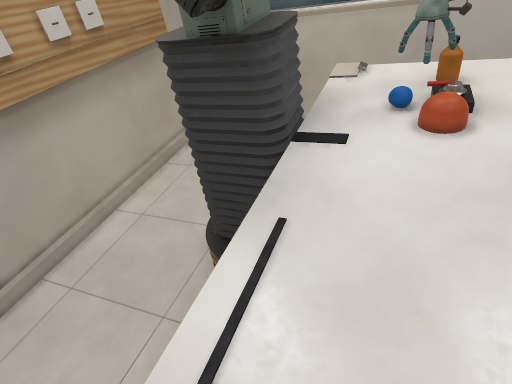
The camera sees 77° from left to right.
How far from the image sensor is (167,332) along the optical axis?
1.401 metres

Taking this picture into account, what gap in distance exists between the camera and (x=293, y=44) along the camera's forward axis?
1.033m

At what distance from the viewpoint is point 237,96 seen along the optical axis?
0.990 m

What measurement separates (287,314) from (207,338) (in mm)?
136

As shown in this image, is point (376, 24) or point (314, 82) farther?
point (314, 82)

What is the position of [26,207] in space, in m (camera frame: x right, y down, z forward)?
(-1.230, 0.083, 1.737)

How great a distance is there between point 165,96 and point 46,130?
105.8 cm

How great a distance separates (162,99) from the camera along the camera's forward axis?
2629 mm

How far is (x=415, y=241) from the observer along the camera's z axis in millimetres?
618

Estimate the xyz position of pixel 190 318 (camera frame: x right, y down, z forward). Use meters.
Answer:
(-0.113, 0.218, 0.559)

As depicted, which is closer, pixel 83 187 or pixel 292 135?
pixel 292 135

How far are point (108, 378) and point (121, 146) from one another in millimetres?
1509

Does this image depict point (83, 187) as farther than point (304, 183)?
Yes

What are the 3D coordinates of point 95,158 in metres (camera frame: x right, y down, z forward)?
(-1.041, -0.217, 2.103)

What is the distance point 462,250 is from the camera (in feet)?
1.918

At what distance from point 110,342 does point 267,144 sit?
1.105m

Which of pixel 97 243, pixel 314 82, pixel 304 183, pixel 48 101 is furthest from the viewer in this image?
pixel 314 82

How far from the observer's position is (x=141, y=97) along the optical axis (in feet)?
7.926

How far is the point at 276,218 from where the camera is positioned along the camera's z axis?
0.733 meters

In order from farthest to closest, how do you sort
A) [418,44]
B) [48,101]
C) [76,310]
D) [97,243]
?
1. [418,44]
2. [97,243]
3. [48,101]
4. [76,310]

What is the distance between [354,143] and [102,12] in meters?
1.827

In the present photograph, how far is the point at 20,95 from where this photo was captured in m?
1.578

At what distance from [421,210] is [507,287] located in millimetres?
208
